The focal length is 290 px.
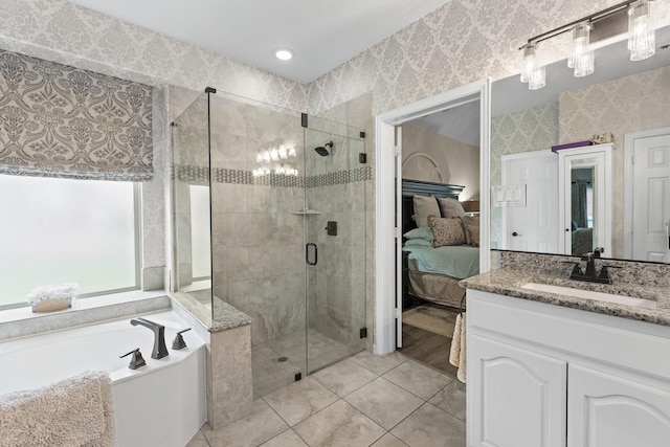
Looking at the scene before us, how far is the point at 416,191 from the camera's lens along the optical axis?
4262 mm

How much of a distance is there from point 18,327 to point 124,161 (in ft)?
4.36

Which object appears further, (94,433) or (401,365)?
(401,365)

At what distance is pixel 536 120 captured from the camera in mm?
1715

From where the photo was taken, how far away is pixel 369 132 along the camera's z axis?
8.61 feet

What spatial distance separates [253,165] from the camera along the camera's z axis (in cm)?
253

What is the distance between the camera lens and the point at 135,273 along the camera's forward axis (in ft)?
8.60

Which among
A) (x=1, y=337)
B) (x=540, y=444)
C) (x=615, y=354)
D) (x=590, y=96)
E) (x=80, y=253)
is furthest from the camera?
(x=80, y=253)

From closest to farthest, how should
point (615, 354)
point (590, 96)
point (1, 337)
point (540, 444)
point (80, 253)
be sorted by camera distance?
point (615, 354), point (540, 444), point (590, 96), point (1, 337), point (80, 253)

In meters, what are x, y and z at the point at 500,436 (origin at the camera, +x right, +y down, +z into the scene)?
(0.77, 0.99, 1.37)

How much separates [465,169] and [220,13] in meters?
4.23

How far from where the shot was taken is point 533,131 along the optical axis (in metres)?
1.72

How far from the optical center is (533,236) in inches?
67.9

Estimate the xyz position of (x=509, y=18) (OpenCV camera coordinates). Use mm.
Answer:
(1040, -1225, 1756)

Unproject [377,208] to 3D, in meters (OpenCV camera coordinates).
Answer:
(0.37, -0.13, 2.56)

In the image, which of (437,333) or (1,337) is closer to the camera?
(1,337)

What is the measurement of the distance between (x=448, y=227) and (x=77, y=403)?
3.73 metres

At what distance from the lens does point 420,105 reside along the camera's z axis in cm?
222

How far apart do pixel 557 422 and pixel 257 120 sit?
105 inches

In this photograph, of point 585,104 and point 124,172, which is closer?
point 585,104

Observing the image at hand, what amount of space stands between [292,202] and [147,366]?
5.09 feet

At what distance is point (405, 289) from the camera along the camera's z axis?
12.3 ft

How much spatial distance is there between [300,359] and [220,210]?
1.35 metres
